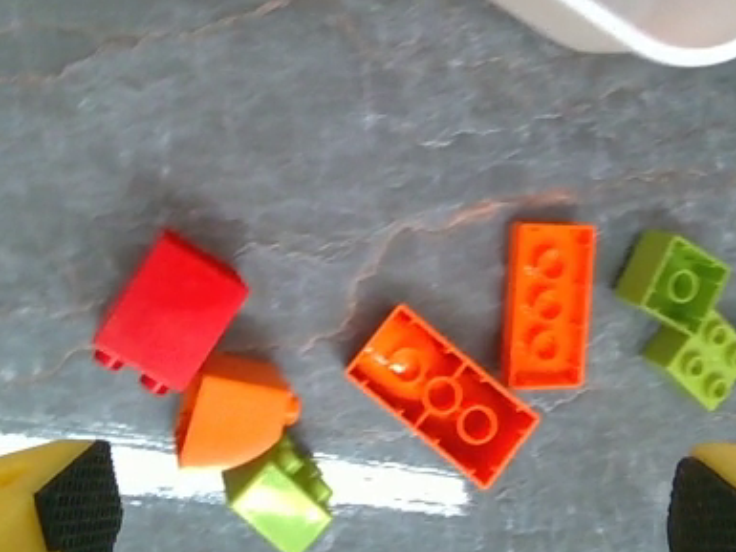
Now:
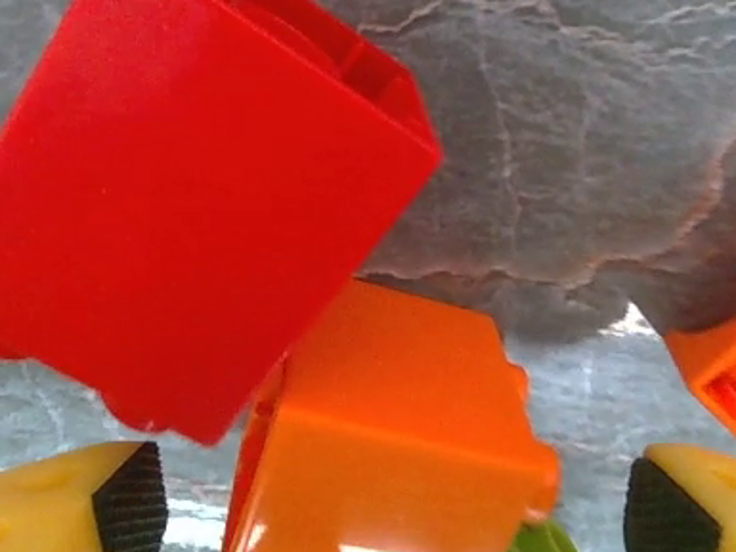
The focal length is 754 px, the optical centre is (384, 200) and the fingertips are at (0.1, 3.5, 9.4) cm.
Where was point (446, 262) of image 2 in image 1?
[256, 343]
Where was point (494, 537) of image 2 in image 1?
[276, 426]
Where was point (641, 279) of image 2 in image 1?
[332, 344]
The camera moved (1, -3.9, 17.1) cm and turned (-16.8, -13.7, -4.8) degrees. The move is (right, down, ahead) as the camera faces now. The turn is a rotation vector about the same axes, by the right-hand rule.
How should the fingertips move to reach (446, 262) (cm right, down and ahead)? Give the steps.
Match in image 1: (256, 343)
Lens distortion: small
With the camera's turn undone = (256, 343) rotated by (16.8, 13.7, 4.8) degrees = (437, 115)
Shift in y = 115 - 262 = -147 px
Pixels from centre = 115 - 200 = -85 px
Depth = (focal length * move down - pixels from centre * move ahead) / shift = (754 * (-3.9) - (-85) * 17.1) / (-147) = (-2940.6 - (-1453.5)) / (-147) = -1487.1 / (-147) = 10.1 cm
Right of the camera = (x - centre x) * depth / focal length = (446 - 384) * 10.1 / 754 = 0.8 cm
Down from the camera = (y - centre y) * depth / focal length = (262 - 200) * 10.1 / 754 = 0.8 cm
Offset = (right, down, depth) - fingertips = (0.8, 0.8, 10.1) - (0.1, 3.5, 9.4) = (0.7, -2.7, 0.7) cm
Is that point where the fingertips would close? no
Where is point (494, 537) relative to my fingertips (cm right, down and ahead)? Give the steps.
Match in image 1: (276, 426)
Lens distortion: small
With the camera's turn undone = (276, 426) rotated by (16.8, 13.7, 4.8) degrees = (450, 195)
Shift in y = 195 - 537 = -342 px
Pixels from centre = 195 - 200 = -5 px
Depth = (focal length * move down - pixels from centre * move ahead) / shift = (754 * (-3.9) - (-5) * 17.1) / (-342) = (-2940.6 - (-85.5)) / (-342) = -2855.1 / (-342) = 8.3 cm
Right of the camera = (x - centre x) * depth / focal length = (494 - 384) * 8.3 / 754 = 1.2 cm
Down from the camera = (y - centre y) * depth / focal length = (537 - 200) * 8.3 / 754 = 3.7 cm
Offset = (right, down, depth) - fingertips = (1.2, 3.7, 8.3) - (0.1, 3.5, 9.4) = (1.1, 0.2, -1.1) cm
Is that point where the fingertips would close? yes
